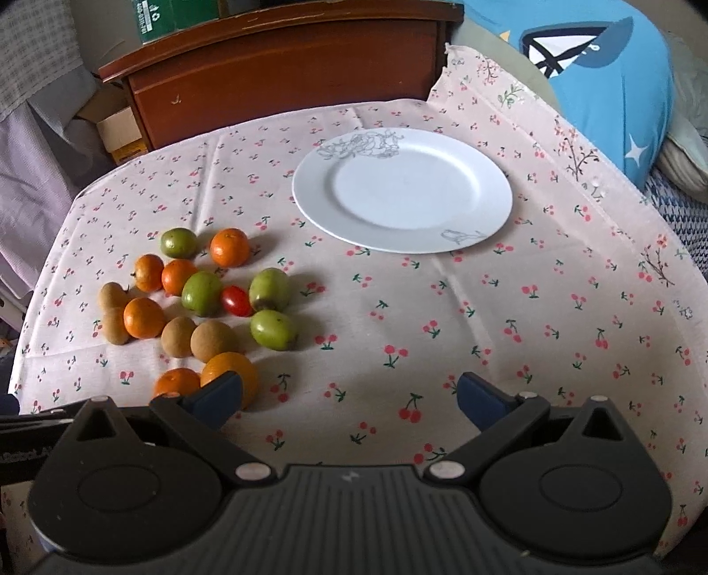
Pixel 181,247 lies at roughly 25 centimetres from the camera.
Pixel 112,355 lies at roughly 21 centimetres from the camera.
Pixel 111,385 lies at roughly 19 centimetres from the camera.
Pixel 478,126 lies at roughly 35 centimetres from the camera.
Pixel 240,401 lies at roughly 12 centimetres from the camera.
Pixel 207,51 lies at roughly 30 centimetres from the camera.
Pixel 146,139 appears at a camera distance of 38 centimetres.
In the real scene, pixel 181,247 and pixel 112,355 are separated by 11 centimetres, point to point.
